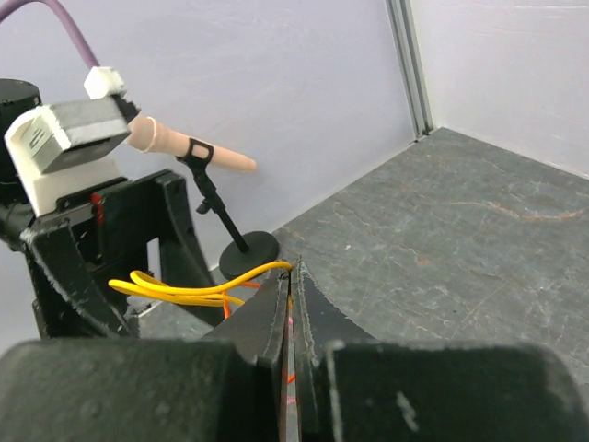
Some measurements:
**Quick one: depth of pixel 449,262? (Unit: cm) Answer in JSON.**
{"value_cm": 55.4}

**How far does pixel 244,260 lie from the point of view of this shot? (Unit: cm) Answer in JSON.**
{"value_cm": 70.6}

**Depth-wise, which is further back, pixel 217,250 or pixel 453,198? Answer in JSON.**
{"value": "pixel 217,250"}

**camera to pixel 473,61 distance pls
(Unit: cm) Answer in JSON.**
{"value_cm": 65.9}

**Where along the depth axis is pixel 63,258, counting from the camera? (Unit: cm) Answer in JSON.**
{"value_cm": 21.9}

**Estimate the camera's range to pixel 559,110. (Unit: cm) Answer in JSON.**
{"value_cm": 56.4}

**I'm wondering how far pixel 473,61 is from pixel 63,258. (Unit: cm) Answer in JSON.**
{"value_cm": 67.6}

